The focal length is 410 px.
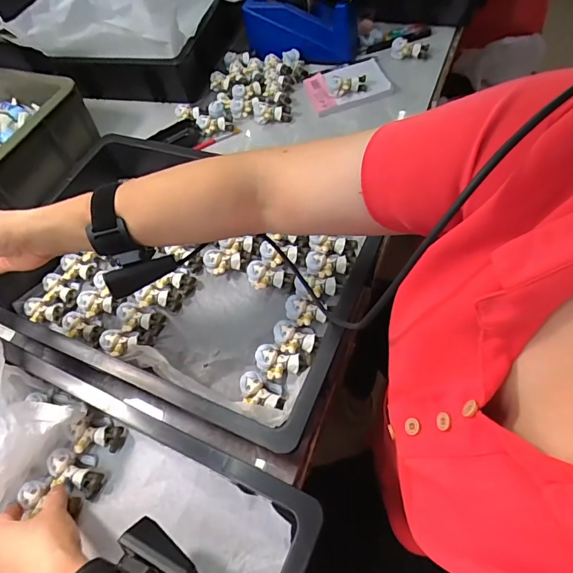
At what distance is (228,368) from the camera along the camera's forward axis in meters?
0.46

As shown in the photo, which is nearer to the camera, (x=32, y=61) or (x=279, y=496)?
(x=279, y=496)

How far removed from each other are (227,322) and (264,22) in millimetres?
411

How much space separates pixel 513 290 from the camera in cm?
21.5

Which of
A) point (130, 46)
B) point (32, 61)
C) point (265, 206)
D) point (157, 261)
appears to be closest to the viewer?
point (265, 206)

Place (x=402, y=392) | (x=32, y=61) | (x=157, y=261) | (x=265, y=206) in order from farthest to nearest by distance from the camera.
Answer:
1. (x=32, y=61)
2. (x=157, y=261)
3. (x=265, y=206)
4. (x=402, y=392)

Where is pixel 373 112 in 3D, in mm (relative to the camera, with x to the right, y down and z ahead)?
(128, -255, 604)

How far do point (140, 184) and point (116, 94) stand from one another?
0.41 m

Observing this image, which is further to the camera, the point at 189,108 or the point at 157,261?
the point at 189,108

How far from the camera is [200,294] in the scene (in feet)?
1.70

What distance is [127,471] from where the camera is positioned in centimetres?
42.3

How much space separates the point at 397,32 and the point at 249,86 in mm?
223

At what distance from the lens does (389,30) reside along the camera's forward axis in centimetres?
58.1

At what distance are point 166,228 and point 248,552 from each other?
0.30 meters

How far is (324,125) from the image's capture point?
1.985ft

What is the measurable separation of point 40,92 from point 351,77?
0.45 m

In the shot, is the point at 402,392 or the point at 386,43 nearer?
the point at 402,392

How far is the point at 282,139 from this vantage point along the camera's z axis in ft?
2.02

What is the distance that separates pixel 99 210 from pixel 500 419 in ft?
1.14

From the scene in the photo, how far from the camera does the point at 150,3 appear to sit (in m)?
0.52

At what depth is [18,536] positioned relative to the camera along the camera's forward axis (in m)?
0.32

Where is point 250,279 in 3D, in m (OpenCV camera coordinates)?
(-0.044, -0.009, 0.508)

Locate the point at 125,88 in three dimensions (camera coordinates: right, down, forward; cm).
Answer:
(-25.5, -31.3, 65.5)
